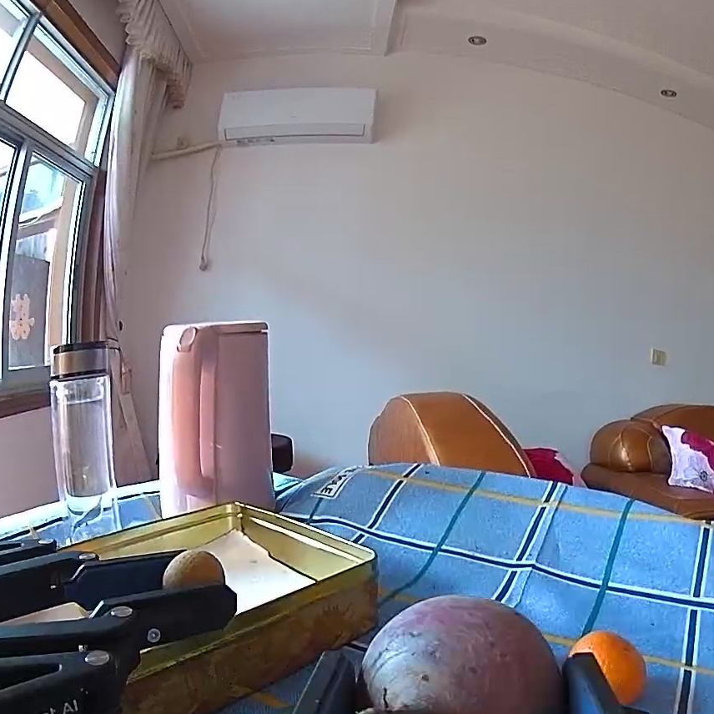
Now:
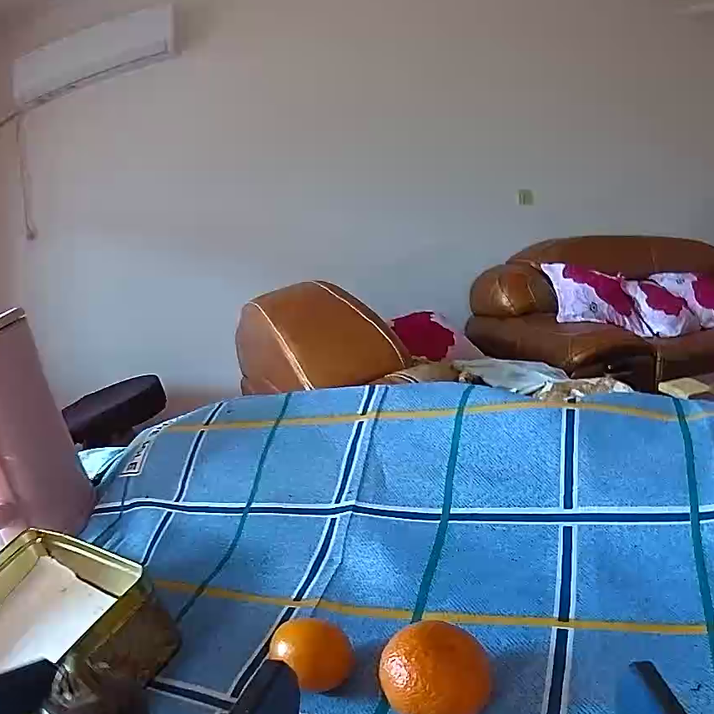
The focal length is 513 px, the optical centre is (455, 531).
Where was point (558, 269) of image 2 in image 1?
[677, 433]
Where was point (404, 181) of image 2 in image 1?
[552, 320]
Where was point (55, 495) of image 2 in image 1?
[247, 489]
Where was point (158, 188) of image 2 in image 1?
[331, 265]
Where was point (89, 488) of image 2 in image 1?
[273, 497]
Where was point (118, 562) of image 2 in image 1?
[339, 548]
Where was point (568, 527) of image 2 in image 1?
[694, 610]
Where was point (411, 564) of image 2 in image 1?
[577, 612]
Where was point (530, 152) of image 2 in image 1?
[669, 315]
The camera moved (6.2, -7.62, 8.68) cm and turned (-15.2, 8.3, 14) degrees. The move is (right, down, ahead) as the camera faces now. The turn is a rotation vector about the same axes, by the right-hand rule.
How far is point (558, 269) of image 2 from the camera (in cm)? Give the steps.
In image 1: (677, 433)
Lens distortion: too large to triangulate
Estimated depth ≈ 221.4 cm
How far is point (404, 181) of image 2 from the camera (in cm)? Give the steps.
In image 1: (552, 320)
Lens distortion: too large to triangulate
Estimated depth ≈ 209.4 cm
